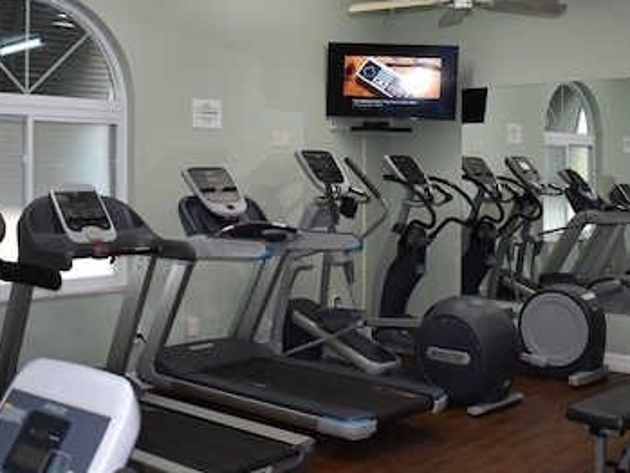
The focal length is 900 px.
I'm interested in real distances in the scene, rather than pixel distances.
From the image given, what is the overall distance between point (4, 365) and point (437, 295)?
411 cm

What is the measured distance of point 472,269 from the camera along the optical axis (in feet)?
23.9

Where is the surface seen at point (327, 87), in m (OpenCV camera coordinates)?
(0.10, -1.21, 7.18)

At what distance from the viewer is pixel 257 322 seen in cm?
588

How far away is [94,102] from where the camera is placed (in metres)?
5.90

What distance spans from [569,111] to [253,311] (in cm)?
289

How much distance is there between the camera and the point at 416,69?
7.01 m

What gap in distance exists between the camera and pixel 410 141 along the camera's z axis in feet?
25.2

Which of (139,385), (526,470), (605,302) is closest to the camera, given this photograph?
(526,470)

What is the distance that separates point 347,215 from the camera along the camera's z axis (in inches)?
248

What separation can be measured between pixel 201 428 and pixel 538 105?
3908mm

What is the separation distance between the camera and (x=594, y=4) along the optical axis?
255 inches

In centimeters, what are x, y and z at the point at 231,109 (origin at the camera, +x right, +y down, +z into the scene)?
(-61, -94, 656)

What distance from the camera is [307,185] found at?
7.16 meters

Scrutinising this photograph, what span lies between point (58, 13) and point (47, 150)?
0.90 m

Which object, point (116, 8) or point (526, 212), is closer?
point (116, 8)

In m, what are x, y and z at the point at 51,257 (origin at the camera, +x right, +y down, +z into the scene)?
(-1.19, 0.09, 4.11)

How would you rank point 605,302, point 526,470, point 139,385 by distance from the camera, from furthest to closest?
point 605,302, point 139,385, point 526,470

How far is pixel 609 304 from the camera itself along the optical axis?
658cm

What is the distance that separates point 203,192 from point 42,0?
1.65 meters

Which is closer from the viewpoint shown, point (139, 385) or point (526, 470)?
point (526, 470)

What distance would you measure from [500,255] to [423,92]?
4.74 feet

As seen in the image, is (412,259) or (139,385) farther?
(412,259)
